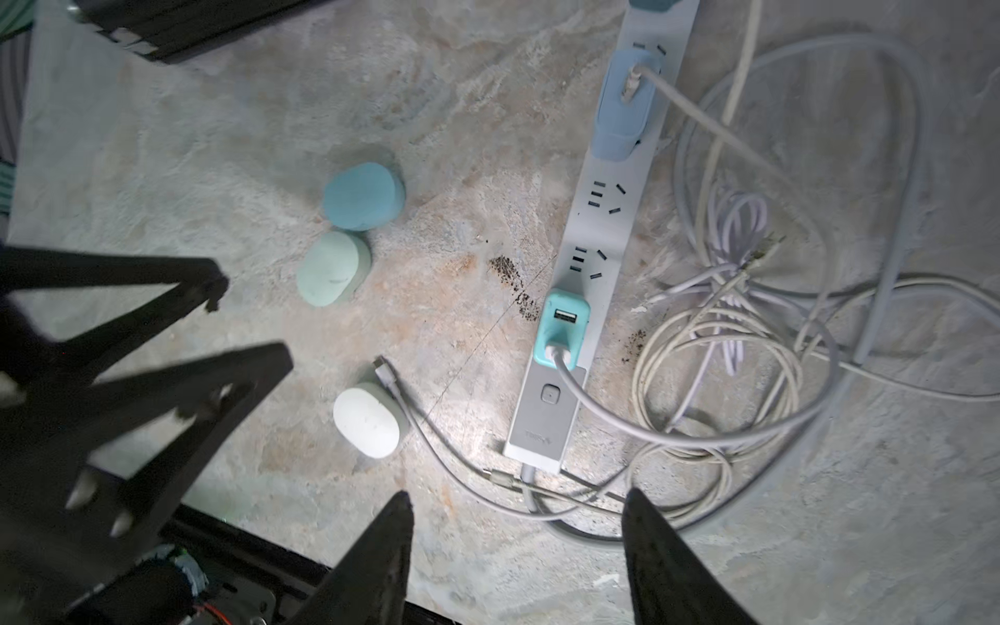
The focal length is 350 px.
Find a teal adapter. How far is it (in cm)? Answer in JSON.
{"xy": [567, 309], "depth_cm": 19.6}
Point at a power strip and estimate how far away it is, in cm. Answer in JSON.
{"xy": [658, 31], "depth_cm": 22.3}
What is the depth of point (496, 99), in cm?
26.6
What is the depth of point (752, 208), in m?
0.250
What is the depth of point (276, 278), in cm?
30.0
